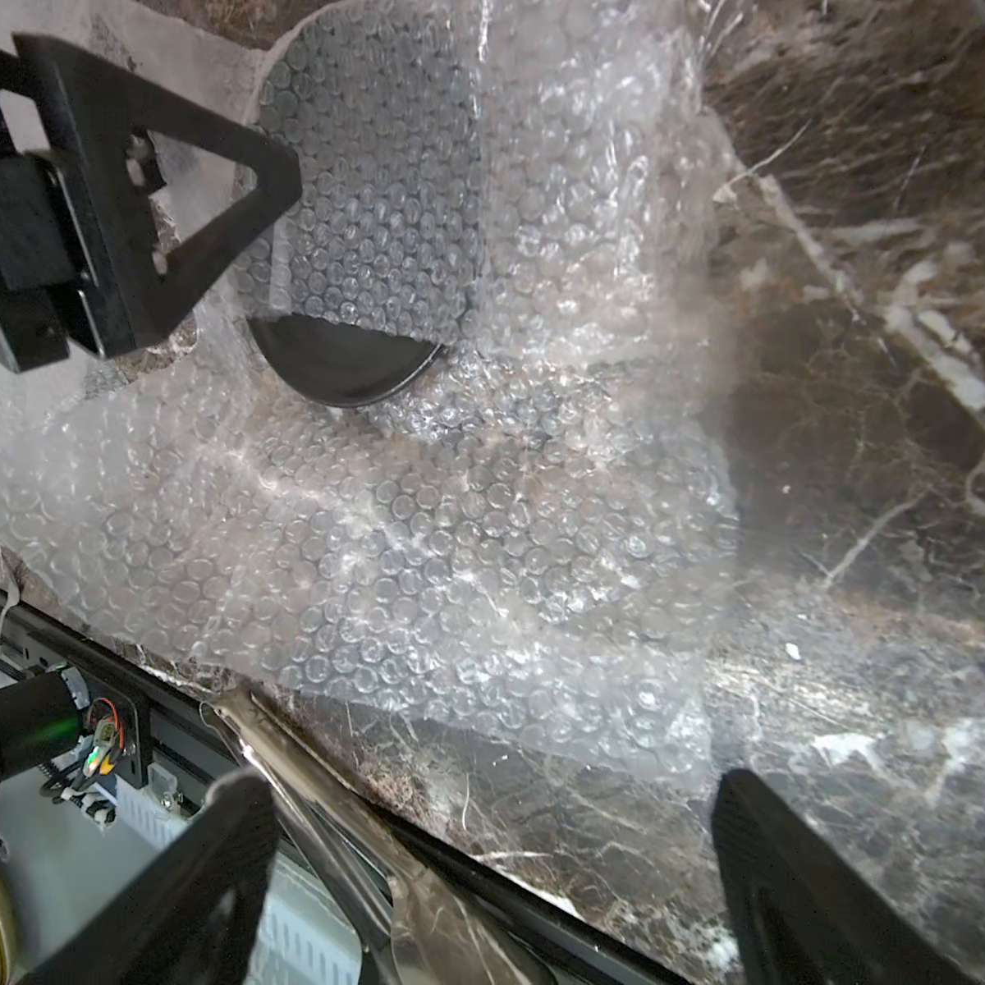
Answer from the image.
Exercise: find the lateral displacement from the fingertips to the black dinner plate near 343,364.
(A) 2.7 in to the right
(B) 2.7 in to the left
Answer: B
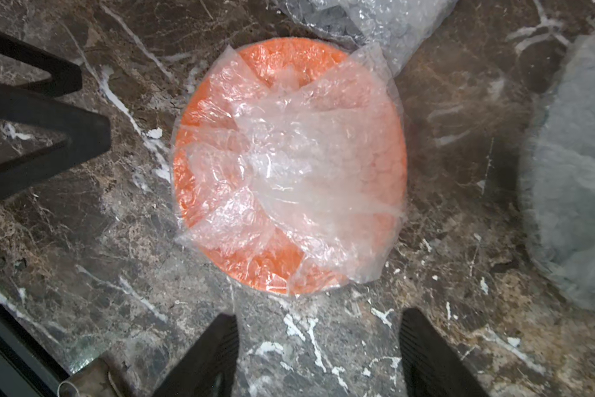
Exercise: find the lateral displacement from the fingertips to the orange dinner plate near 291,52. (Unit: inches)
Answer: 0.7 in to the left
